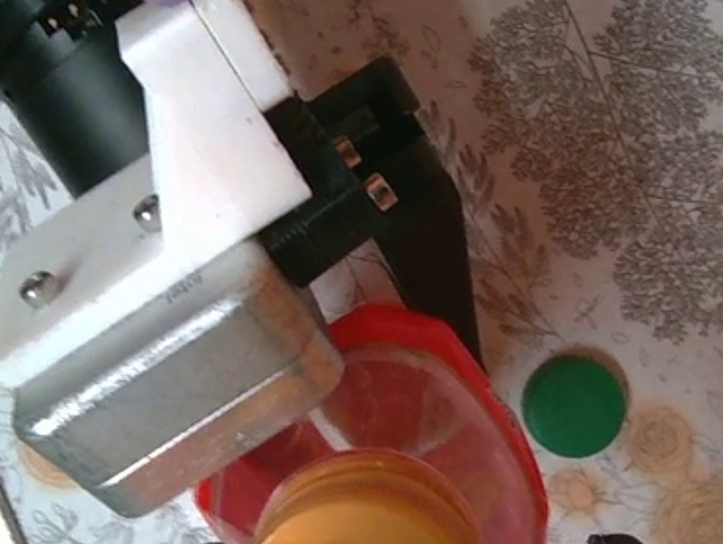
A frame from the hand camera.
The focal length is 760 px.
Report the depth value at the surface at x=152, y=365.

0.100 metres

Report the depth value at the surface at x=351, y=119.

0.164 metres

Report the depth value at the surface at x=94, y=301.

0.104 metres

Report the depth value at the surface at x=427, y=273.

0.169 metres

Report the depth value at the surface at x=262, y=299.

0.100 metres

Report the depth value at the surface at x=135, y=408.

0.102 metres

